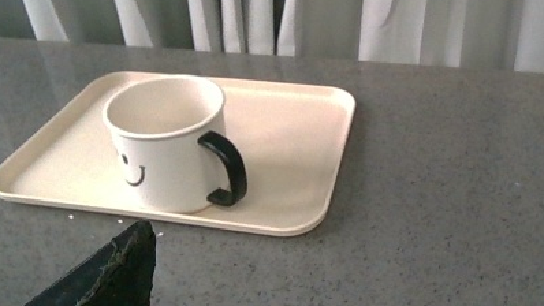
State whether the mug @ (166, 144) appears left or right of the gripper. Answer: left
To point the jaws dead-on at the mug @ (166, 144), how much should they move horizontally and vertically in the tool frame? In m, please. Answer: left: 0.135 metres and down: 0.149 metres
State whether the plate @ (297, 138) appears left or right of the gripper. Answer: left
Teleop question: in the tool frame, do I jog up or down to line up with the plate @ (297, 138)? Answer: down
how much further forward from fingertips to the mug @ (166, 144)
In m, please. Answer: 0.262 metres
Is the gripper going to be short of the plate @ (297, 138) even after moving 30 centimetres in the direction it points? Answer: yes
